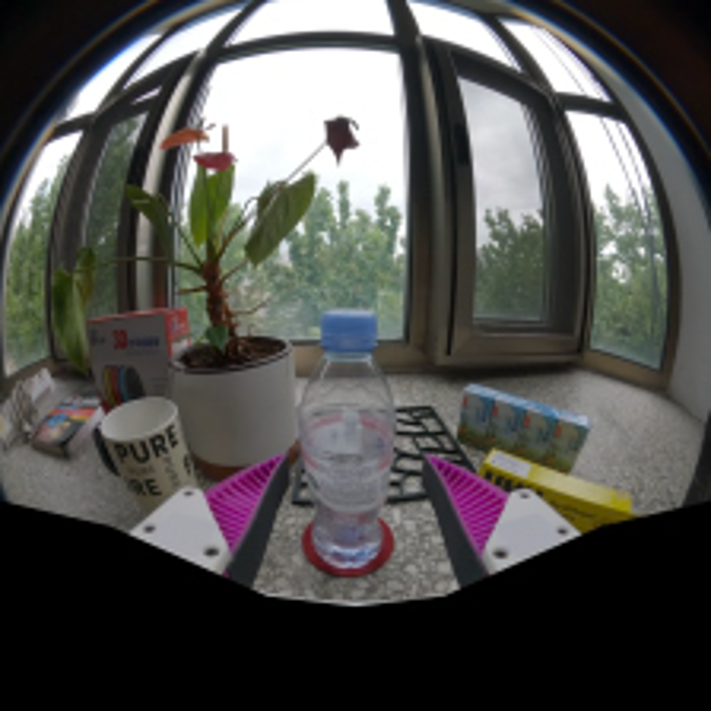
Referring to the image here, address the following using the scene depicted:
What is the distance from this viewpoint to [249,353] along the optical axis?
35.3 centimetres

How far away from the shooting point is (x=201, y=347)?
1.078 ft

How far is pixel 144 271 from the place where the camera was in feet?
1.702

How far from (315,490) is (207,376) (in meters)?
0.165

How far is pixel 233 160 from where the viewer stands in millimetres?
239

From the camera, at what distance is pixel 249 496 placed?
4.10 inches

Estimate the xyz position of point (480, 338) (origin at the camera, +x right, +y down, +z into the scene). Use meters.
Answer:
(0.300, -0.040, 0.620)

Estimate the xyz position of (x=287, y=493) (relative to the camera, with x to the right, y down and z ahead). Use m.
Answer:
(-0.082, 0.165, 0.294)

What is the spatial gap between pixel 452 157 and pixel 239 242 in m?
0.556

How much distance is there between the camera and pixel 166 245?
242 millimetres

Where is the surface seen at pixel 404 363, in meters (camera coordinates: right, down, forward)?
(0.127, 0.023, 0.715)

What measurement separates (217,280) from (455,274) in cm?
48.7

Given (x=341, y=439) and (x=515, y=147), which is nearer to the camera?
(x=341, y=439)

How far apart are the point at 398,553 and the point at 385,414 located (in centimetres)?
16.5

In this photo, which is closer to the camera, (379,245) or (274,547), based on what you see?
(274,547)

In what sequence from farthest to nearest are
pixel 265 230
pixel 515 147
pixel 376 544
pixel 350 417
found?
1. pixel 515 147
2. pixel 265 230
3. pixel 376 544
4. pixel 350 417

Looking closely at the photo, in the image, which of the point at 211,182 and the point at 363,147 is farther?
the point at 363,147

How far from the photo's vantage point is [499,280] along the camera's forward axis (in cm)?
69.0

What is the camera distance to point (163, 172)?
48.1cm

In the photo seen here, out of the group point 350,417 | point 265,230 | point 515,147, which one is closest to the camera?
point 350,417

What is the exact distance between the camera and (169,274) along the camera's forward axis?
58.8 centimetres

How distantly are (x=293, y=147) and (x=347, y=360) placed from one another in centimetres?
68.4

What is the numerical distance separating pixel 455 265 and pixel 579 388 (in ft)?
1.613
